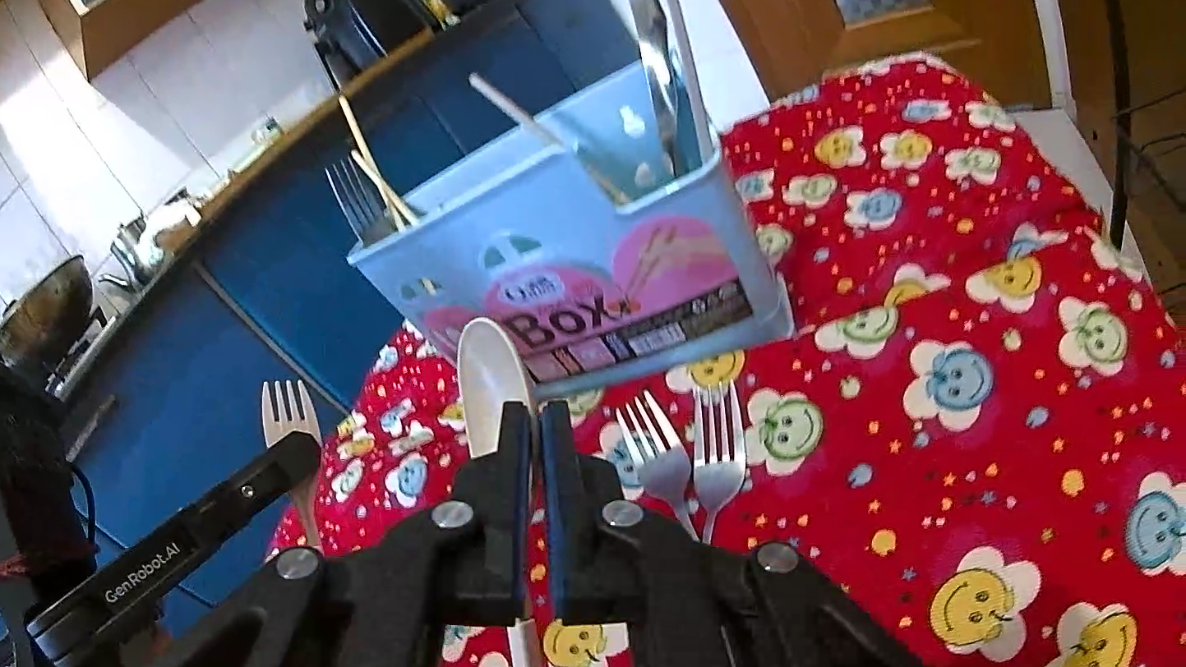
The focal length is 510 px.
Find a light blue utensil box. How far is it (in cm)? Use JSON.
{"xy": [603, 291], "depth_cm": 22.2}
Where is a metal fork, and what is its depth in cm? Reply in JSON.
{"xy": [658, 454], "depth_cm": 21.4}
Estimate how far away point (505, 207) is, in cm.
20.5
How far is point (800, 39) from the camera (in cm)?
105.6
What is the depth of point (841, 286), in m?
0.225
